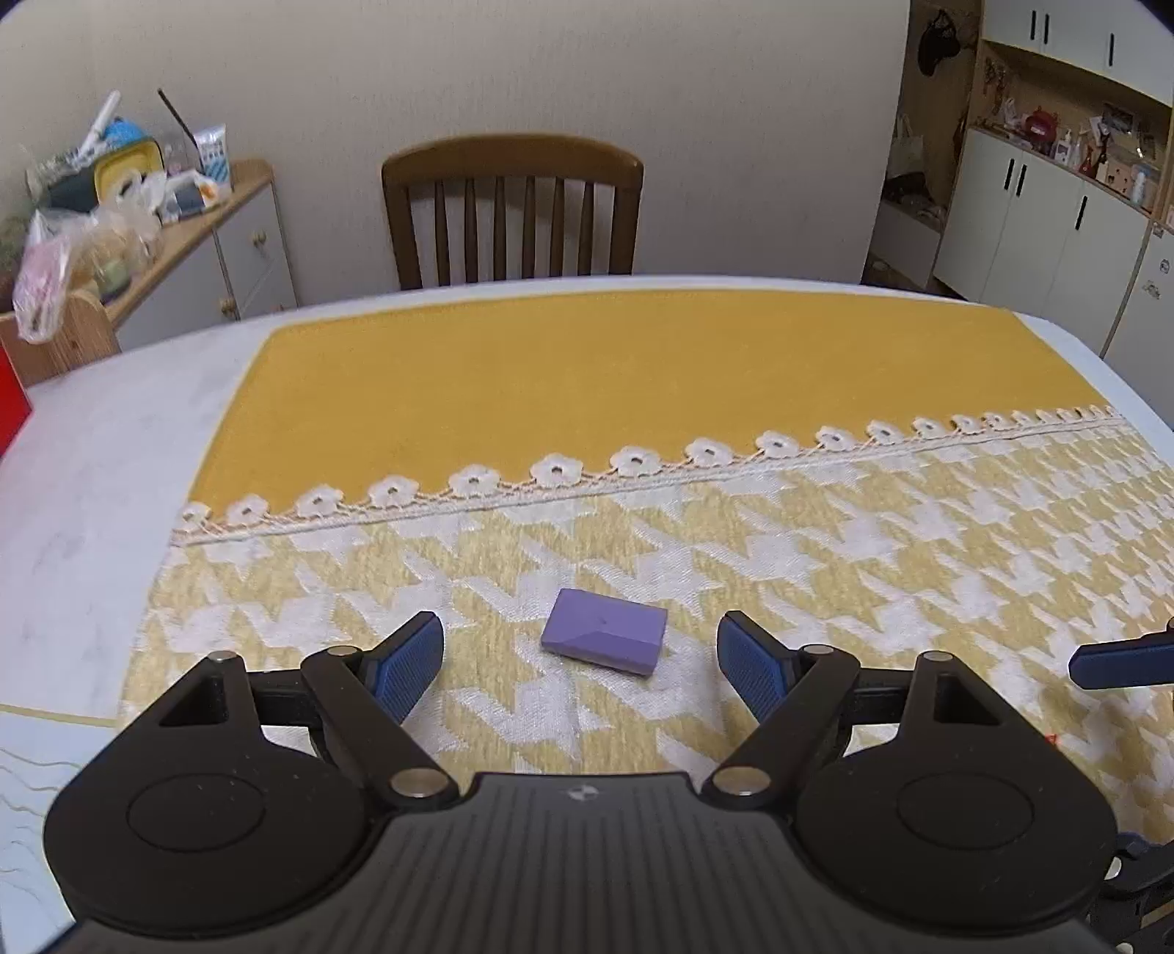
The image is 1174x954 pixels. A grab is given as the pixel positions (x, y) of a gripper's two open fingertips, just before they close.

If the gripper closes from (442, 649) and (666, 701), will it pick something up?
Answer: No

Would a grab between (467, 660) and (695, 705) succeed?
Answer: No

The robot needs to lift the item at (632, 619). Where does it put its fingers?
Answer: [[585, 694], [620, 587]]

